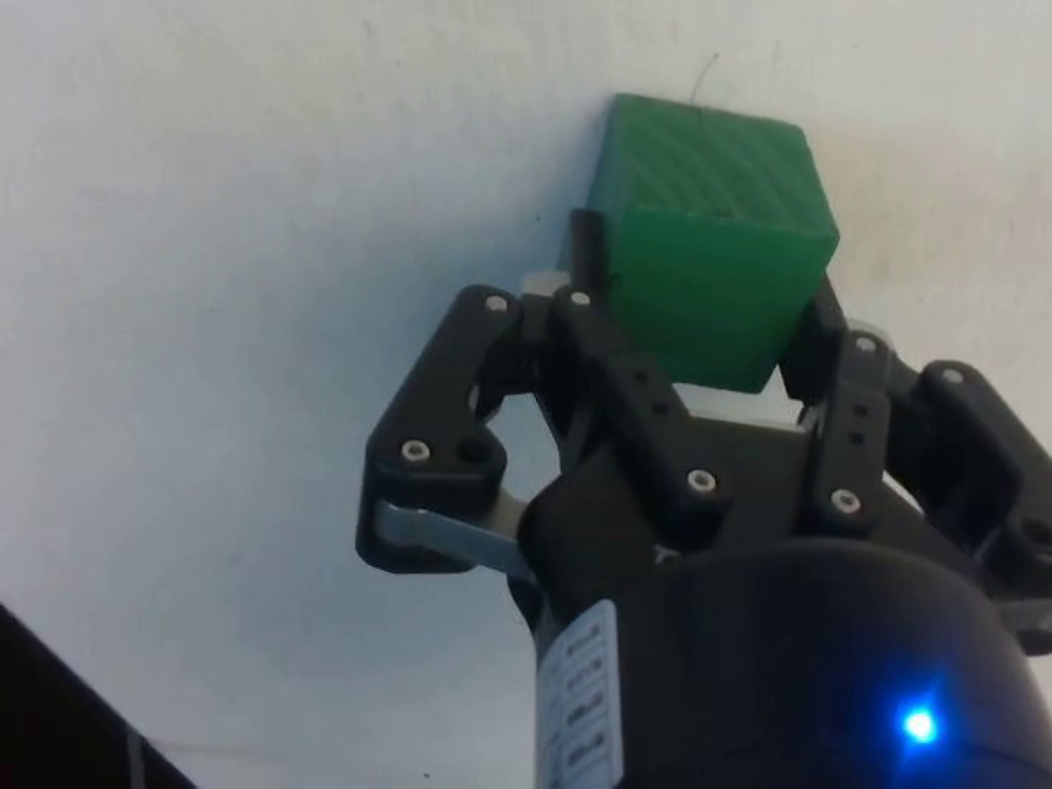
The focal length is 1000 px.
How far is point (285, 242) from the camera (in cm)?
28.3
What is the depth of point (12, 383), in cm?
32.0
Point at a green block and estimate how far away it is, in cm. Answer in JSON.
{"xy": [710, 198], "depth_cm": 22.8}
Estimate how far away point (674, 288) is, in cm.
23.4
